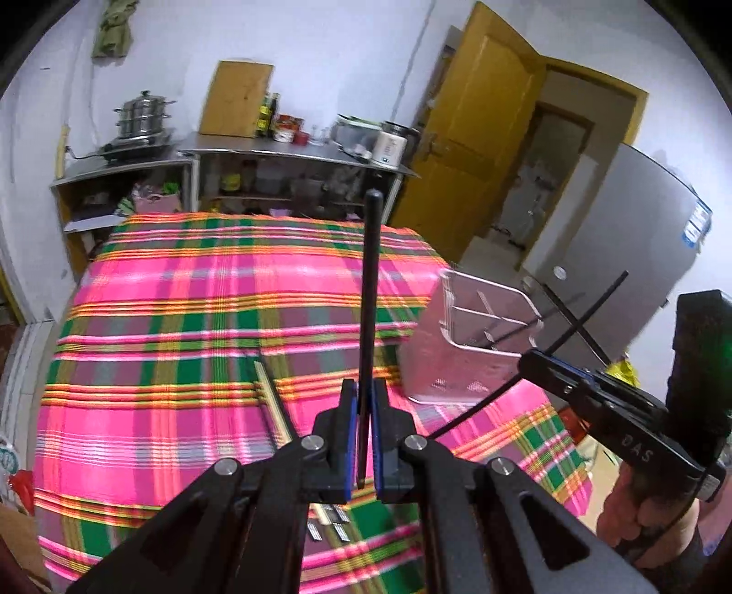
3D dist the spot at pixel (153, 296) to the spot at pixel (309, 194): 136cm
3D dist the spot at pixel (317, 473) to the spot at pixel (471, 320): 28cm
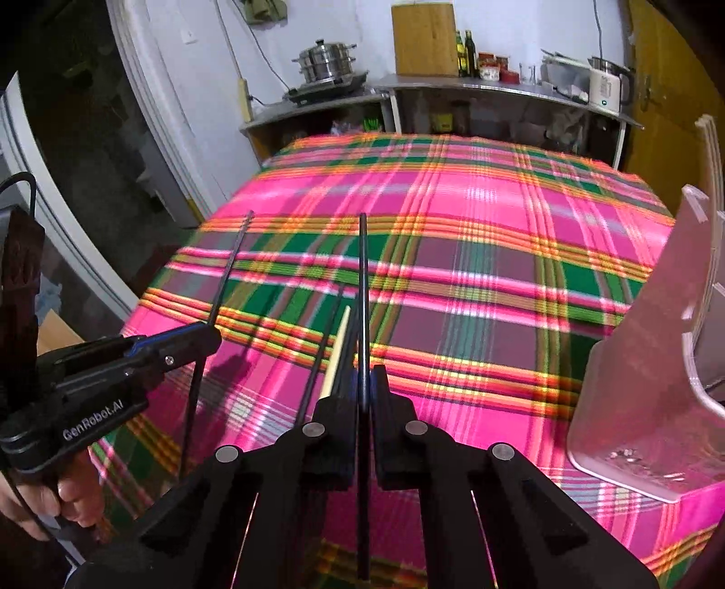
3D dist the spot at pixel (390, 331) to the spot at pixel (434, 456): 13cm
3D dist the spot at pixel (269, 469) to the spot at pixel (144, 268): 242cm
